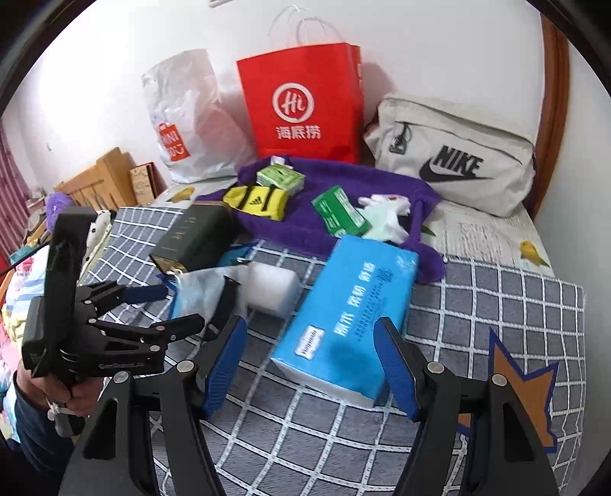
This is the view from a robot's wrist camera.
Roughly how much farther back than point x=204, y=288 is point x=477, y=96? 7.8 cm
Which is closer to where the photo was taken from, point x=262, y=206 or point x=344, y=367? point x=344, y=367
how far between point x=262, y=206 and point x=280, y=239 8.2 cm
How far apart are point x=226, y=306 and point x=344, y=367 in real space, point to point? 14.9 cm
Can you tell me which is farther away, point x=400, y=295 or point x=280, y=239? point x=280, y=239
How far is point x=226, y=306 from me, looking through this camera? 24.5 cm
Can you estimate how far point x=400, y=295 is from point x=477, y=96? 52.2 cm
